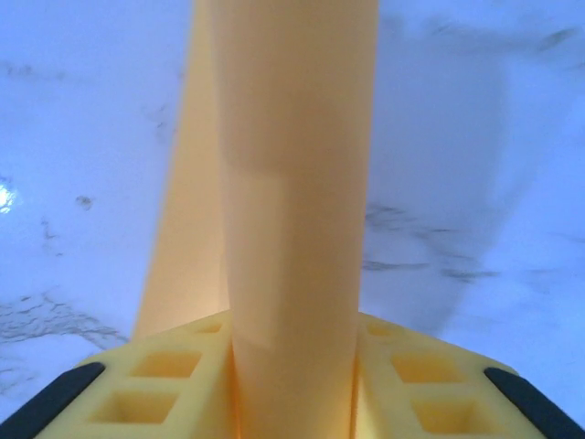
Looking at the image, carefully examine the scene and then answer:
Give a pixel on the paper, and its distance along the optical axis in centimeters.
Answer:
(292,183), 6.3 centimeters

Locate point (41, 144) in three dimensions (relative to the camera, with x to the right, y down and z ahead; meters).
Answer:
(-0.082, -0.024, 0.117)

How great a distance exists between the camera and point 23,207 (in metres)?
0.119

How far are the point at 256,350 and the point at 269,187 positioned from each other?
34mm

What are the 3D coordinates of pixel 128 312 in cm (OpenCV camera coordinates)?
(-6.1, 3.5, 13.3)

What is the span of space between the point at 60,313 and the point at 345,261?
113 mm

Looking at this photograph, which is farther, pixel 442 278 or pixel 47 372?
pixel 442 278

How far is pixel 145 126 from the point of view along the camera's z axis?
0.402ft

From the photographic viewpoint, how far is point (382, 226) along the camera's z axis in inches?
5.90

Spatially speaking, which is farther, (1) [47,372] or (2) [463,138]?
(2) [463,138]

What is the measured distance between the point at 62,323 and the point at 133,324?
0.080 feet

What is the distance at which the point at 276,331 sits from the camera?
70mm

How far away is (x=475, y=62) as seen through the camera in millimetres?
146

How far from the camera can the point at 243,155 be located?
64 mm

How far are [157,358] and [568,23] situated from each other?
200mm

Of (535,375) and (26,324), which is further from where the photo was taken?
(535,375)

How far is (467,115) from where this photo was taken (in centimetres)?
15.0

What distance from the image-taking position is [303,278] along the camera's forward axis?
6.7cm
